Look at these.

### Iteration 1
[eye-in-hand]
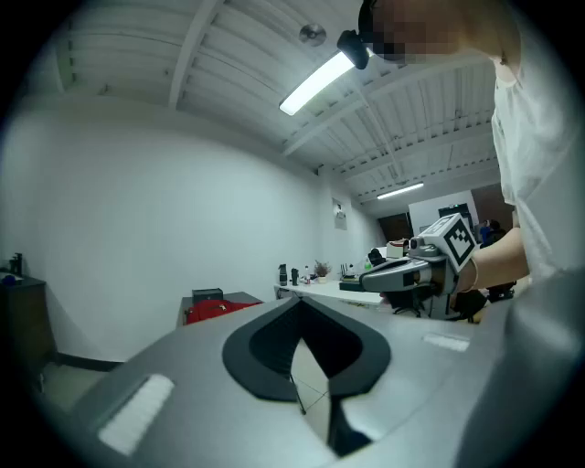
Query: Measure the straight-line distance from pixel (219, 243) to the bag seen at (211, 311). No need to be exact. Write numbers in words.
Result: eighty-six centimetres
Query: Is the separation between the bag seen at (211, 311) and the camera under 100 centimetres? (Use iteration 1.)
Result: yes

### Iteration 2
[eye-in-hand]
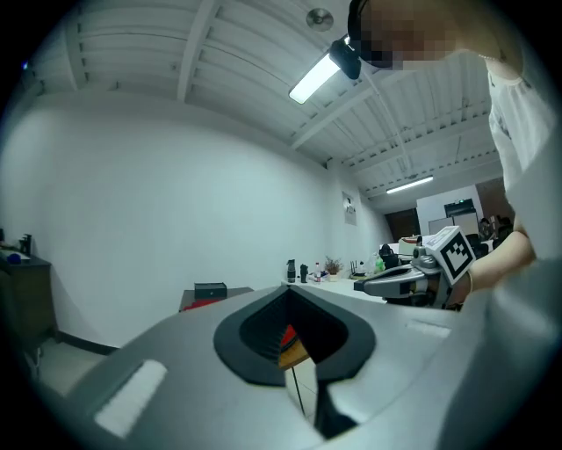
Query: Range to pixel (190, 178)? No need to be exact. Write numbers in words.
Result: one hundred five centimetres
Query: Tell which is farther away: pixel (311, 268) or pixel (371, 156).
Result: pixel (371, 156)
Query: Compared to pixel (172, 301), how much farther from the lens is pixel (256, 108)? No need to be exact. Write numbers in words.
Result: fifty-seven centimetres
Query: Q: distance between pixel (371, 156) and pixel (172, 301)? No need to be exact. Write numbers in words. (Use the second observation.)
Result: three hundred fifty-six centimetres
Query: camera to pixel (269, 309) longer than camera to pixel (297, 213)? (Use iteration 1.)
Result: no
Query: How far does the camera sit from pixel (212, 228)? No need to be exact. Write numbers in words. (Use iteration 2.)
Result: one hundred eleven centimetres
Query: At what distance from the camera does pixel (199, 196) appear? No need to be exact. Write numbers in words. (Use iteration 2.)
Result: one hundred eight centimetres
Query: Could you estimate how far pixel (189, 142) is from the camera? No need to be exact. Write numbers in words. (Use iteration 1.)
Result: one hundred ten centimetres
